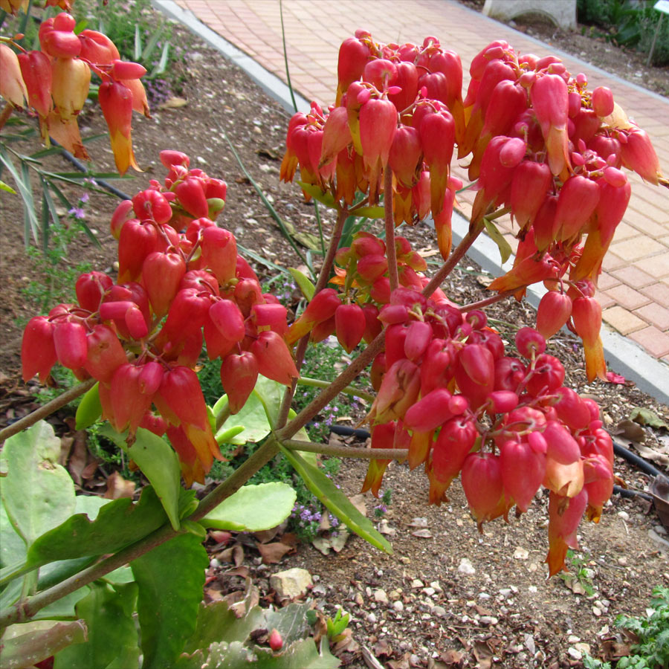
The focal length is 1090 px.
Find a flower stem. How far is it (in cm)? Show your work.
Position in the image: (306, 337)
Edges: (278, 427), (345, 207)
Size in pixels = √((345 - 278)² + (427 - 207)²) = 230 px
True size ≈ 14.3 cm
Depth = focal length · true size / size in pixels = 1090 · 14.3 / 230 = 67.8 cm
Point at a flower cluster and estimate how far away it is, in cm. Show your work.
Position in the image: (166, 318)
Edges: (186, 157), (186, 481)
Size in pixels = 481 - 157 = 324 px
True size ≈ 16.0 cm
Depth = focal length · true size / size in pixels = 1090 · 16.0 / 324 = 53.8 cm
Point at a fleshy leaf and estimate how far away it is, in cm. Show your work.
Position in the image: (100, 531)
Edges: (27, 557), (185, 490)
Size in pixels = √((185 - 27)² + (557 - 490)²) = 172 px
True size ≈ 9.6 cm
Depth = focal length · true size / size in pixels = 1090 · 9.6 / 172 = 60.8 cm
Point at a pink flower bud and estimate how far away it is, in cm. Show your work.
Position in the image: (70, 344)
Edges: (66, 320), (76, 369)
Size in pixels = √((76 - 66)² + (369 - 320)²) = 50 px
True size ≈ 2.3 cm
Depth = focal length · true size / size in pixels = 1090 · 2.3 / 50 = 50.1 cm
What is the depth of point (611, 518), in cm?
95.6
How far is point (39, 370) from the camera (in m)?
0.527
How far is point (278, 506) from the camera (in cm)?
72.1
